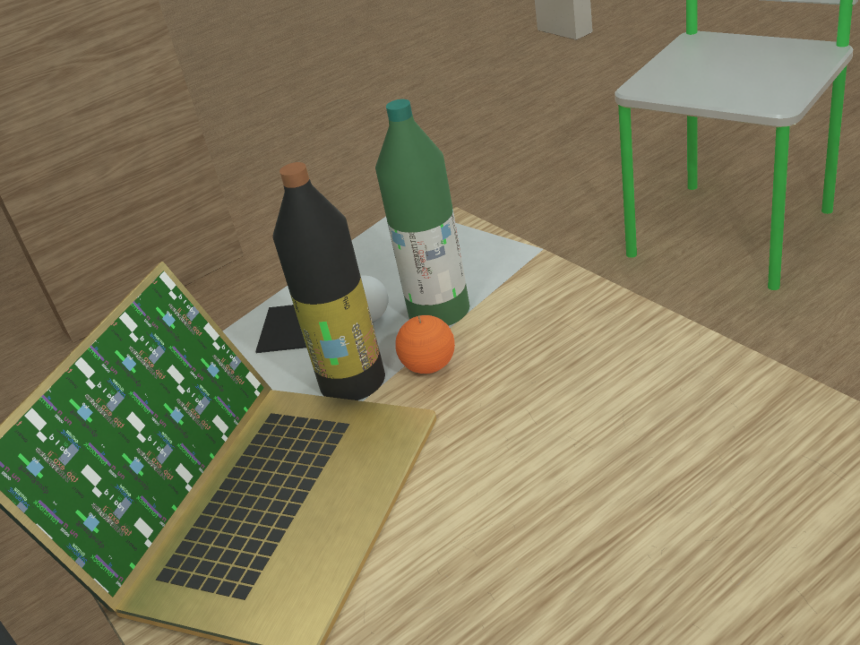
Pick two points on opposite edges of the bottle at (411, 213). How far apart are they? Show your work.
Actual size ≈ 8.5 cm
Endpoints: (387, 218), (452, 207)
Size in pixels = √((452 - 387)² + (218 - 207)²) = 66 px
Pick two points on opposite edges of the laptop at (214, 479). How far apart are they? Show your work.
Actual size ≈ 38.8 cm
Endpoints: (39, 383), (365, 562)
Size in pixels = √((365 - 39)² + (562 - 383)²) = 372 px
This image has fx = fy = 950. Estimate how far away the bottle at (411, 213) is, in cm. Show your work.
Depth = focal length · actual size / size in pixels = 950 · 8.5 / 66 = 122.3 cm
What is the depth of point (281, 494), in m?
1.073
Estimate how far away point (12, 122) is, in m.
2.298
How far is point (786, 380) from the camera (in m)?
1.104
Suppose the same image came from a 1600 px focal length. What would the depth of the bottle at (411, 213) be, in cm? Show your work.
Depth = focal length · actual size / size in pixels = 1600 · 8.5 / 66 = 206.1 cm
